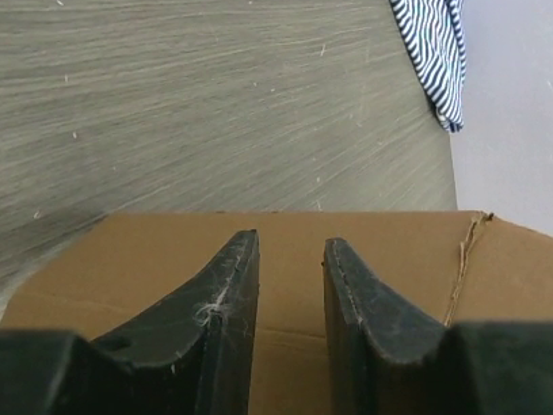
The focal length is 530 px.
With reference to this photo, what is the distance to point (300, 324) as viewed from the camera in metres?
0.155

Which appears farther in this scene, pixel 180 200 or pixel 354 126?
pixel 354 126

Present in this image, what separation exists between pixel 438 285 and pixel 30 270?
0.181 metres

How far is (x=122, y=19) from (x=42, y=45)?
51 mm

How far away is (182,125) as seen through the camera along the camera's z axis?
317 mm

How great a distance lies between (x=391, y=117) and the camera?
572 mm

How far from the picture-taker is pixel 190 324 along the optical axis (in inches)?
3.33

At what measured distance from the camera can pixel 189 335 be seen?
3.11 inches

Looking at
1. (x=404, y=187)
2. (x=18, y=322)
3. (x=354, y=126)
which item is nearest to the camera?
(x=18, y=322)

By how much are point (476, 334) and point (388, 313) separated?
54 millimetres

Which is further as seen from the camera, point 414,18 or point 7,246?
point 414,18

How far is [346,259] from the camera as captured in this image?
0.391 ft

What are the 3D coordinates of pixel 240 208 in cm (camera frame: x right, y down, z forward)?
(-2.4, 0.0, 36.2)

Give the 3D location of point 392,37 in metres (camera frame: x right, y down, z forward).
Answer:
(0.129, -0.189, 0.577)

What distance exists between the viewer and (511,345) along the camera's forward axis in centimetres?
3.4

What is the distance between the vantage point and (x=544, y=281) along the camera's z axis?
13.5 cm

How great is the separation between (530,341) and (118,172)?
0.872ft

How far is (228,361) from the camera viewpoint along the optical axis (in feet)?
0.310

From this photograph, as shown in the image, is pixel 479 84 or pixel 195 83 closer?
pixel 195 83

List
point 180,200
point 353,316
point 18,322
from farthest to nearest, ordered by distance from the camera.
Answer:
point 180,200 > point 18,322 > point 353,316

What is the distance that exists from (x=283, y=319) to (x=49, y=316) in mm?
112

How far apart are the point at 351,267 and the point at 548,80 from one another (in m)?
0.723

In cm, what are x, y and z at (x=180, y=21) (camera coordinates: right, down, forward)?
(-5.7, -11.2, 31.5)
